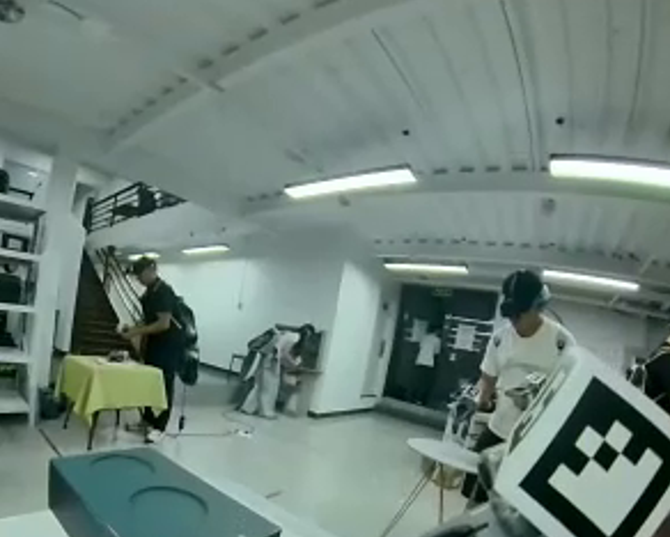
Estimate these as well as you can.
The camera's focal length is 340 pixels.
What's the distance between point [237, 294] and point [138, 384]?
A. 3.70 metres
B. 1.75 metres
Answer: A
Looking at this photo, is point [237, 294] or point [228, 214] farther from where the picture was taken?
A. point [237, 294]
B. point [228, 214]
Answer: A
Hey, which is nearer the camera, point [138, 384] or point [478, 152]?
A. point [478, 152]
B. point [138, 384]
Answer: B
